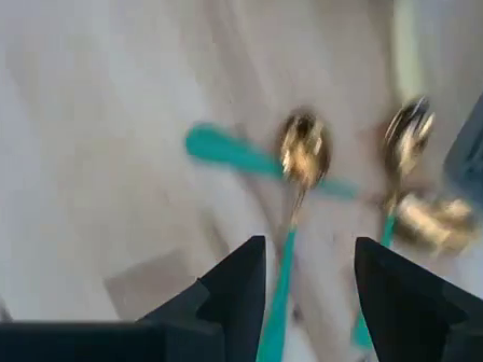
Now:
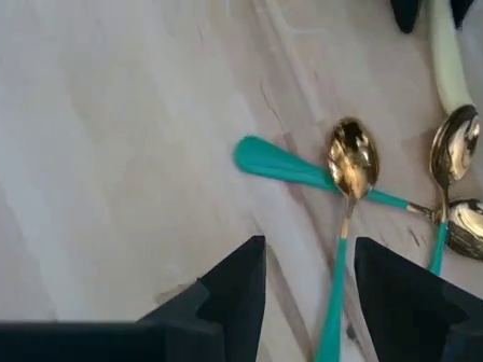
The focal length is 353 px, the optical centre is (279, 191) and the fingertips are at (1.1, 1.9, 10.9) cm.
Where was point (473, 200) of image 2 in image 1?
[423, 189]
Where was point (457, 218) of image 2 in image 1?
[406, 206]
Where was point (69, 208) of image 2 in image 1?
[14, 198]
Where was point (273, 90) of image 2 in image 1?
[229, 78]
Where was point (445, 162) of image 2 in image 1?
[398, 154]
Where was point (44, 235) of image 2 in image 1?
out of view
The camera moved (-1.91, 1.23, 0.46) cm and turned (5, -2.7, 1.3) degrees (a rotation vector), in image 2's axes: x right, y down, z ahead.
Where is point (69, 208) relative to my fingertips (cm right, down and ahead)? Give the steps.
Same point in image 1: (14, 198)
Lens distortion: small
With the camera's turn undone = (14, 198) rotated by (-5, 2.7, -1.3) degrees = (38, 234)
Parallax in x = 38 - 69 = -31 px
Pixels from centre = 38 - 279 = -241 px
Depth = (focal length × move right - pixels from centre × move ahead) / parallax = (353 × (-1.91) - (-241) × 0.46) / (-31) = (-674.23 - (-110.86)) / (-31) = -563.37 / (-31) = 18.2 cm
Right of the camera = (x - centre x) × depth / focal length = (69 - 279) × 18.2 / 353 = -10.8 cm
Down from the camera = (y - centre y) × depth / focal length = (208 - 191) × 18.2 / 353 = 0.9 cm
Offset = (right, down, depth) - fingertips = (-10.8, 0.9, 18.2) - (1.1, 1.9, 10.9) = (-11.9, -1.0, 7.3) cm
Between the fingers? no
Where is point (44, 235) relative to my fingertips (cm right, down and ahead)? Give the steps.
Same point in image 1: out of view, so can't triangulate
Depth by eye ≈ 17.5 cm
Right of the camera ≈ -11.8 cm
Down from the camera ≈ 2.2 cm
Offset = (right, down, depth) - fingertips = (-11.8, 2.2, 17.5) - (1.1, 1.9, 10.9) = (-12.9, 0.3, 6.6) cm
Between the fingers? no
